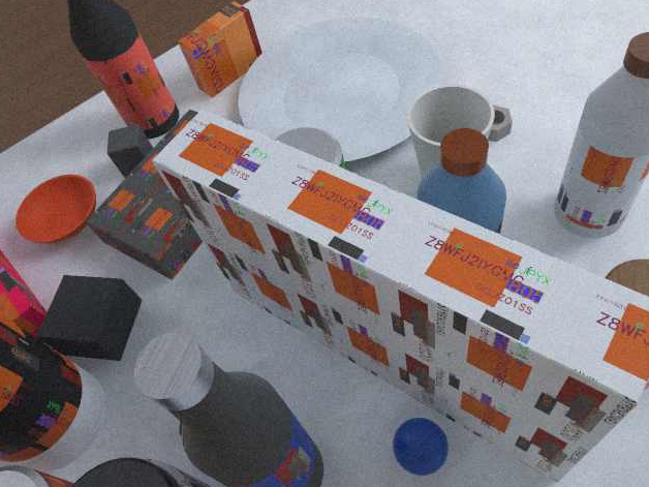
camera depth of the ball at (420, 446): 388 mm
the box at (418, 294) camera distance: 285 mm
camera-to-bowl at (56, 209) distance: 615 mm
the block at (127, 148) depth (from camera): 593 mm
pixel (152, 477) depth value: 297 mm
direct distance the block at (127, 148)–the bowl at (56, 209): 110 mm
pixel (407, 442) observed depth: 392 mm
